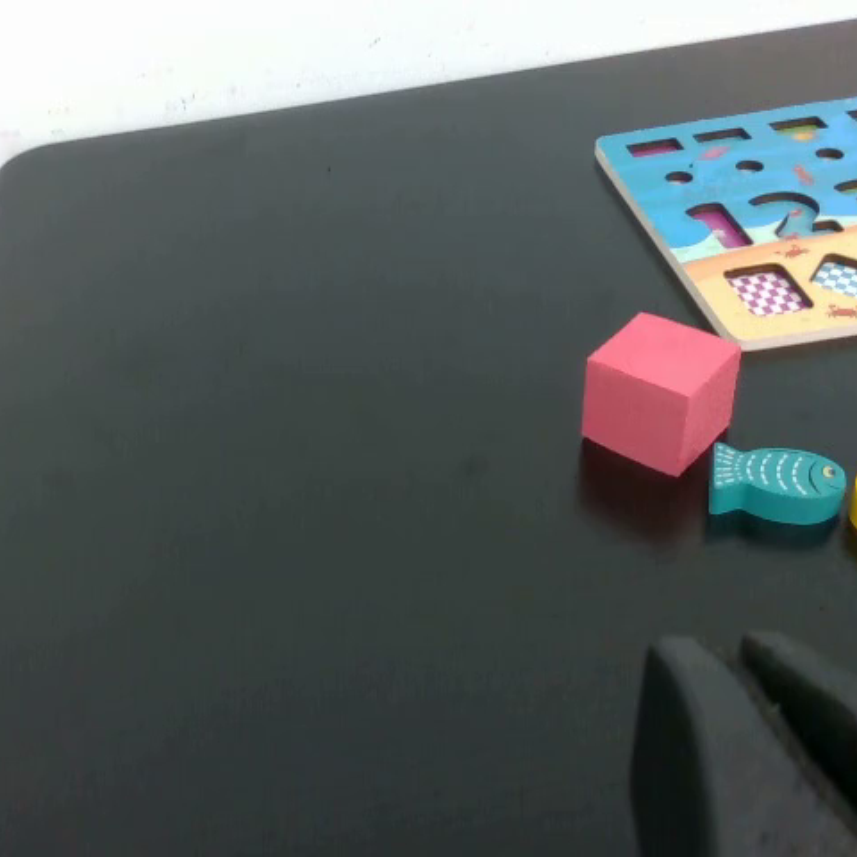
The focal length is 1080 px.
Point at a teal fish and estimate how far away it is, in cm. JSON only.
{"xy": [777, 486], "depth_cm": 30.1}
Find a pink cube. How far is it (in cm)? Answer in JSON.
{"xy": [656, 391], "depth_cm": 31.3}
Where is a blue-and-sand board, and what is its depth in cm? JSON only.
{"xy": [759, 216], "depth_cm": 43.3}
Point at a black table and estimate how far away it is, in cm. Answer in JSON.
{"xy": [268, 445], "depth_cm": 35.4}
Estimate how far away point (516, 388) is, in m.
0.365
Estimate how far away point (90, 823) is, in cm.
25.2
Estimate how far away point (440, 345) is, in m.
0.389
